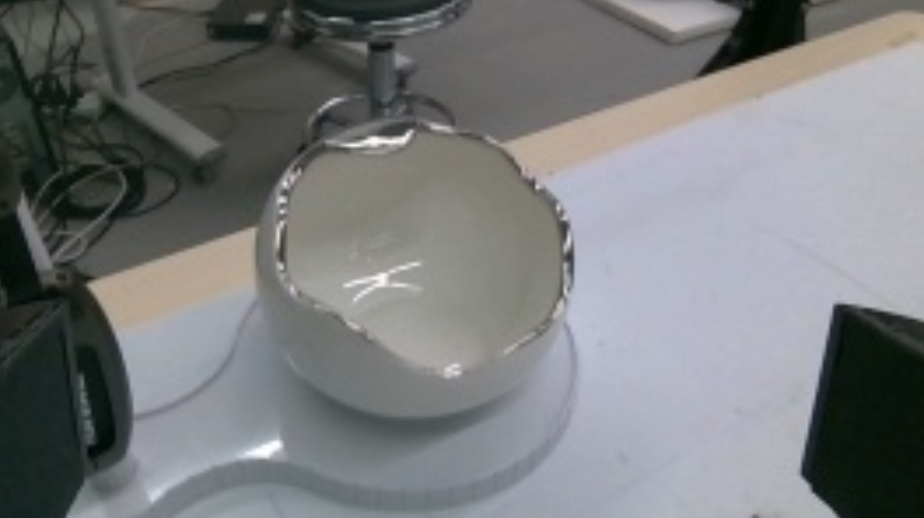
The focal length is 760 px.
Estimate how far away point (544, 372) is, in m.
0.358
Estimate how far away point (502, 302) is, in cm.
35.6
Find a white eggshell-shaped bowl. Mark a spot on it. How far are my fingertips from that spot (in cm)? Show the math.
Where the fingertips would meet: pixel (432, 341), depth ≈ 11.4 cm
White eggshell-shaped bowl: pixel (414, 236), depth ≈ 36.7 cm
Ahead = object depth - fingertip depth = 36.7 - 11.4 = 25.3 cm
Right of the fingertips ≈ 1.3 cm
Down from the fingertips ≈ -3.4 cm
Distance = √(ahead² + right² + down²) = √(25.3² + 1.3² + (-3.4)²) = 25.6 cm
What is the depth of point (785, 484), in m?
0.324
